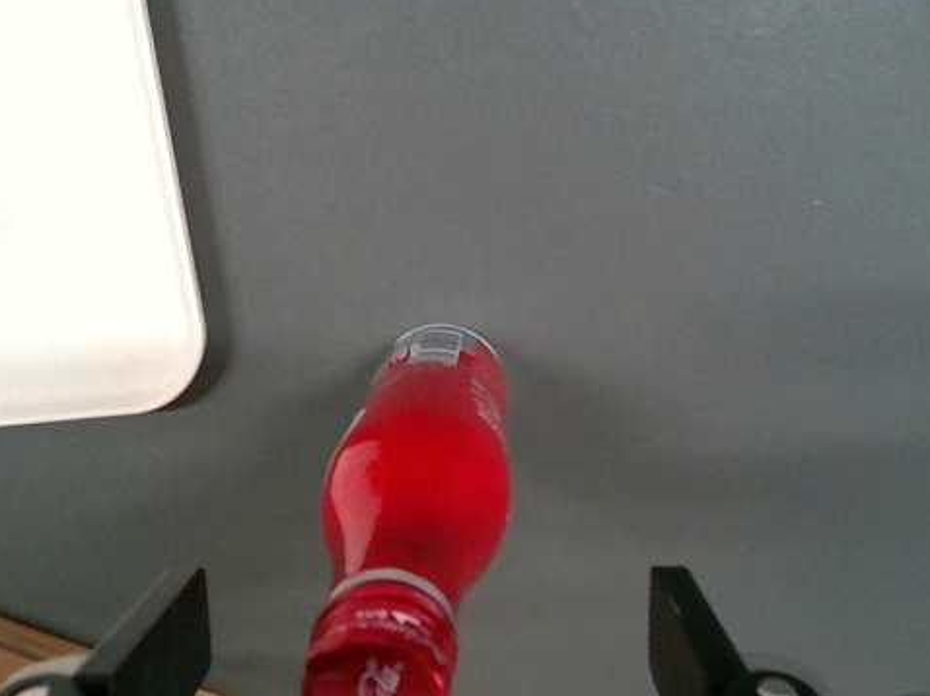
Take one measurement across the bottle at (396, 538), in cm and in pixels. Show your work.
Real size ≈ 4.2 cm
Edge pixels: (325, 531), (495, 550)
Size in pixels = √((495 − 325)² + (550 − 531)²) = 171 px
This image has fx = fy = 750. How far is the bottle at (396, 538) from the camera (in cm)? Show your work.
Depth = focal length × real size / size in pixels = 750 × 4.2 / 171 = 18.4 cm
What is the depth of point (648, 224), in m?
0.297
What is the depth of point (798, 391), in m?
0.312
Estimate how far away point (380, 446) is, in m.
0.197
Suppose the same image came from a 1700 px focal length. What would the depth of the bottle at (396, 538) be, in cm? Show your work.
Depth = focal length × real size / size in pixels = 1700 × 4.2 / 171 = 41.8 cm
